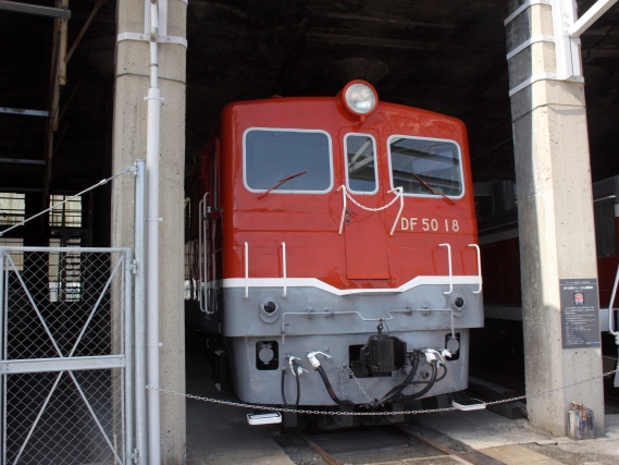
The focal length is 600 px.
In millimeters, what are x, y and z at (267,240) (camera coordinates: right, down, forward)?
(-386, 69, 5473)

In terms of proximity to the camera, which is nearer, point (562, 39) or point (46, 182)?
point (562, 39)

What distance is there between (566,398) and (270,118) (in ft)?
13.0

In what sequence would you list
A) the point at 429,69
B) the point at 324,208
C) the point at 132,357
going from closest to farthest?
the point at 132,357, the point at 324,208, the point at 429,69

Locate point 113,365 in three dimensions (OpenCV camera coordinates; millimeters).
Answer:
(-1455, 986, 4462)

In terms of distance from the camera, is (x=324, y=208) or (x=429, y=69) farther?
(x=429, y=69)

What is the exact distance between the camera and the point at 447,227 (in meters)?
6.12

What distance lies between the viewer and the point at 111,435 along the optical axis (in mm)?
5463

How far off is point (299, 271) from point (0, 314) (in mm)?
2436

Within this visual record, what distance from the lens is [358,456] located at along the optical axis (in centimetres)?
536

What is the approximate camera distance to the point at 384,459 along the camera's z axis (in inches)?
208

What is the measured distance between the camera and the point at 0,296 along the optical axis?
4.15m

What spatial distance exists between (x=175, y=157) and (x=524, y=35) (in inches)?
158

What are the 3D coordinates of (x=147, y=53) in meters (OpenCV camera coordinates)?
(-1.39, -1.53, 5.14)

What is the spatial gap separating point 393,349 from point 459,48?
709 cm

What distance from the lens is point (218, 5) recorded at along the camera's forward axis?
8.86m

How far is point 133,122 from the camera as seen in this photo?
5040mm

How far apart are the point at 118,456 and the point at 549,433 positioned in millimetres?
4120

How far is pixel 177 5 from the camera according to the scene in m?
5.29

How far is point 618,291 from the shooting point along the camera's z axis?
717 cm

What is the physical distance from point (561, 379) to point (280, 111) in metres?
3.80

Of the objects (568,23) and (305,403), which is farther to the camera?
(568,23)

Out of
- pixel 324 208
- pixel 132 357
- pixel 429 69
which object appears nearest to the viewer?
pixel 132 357
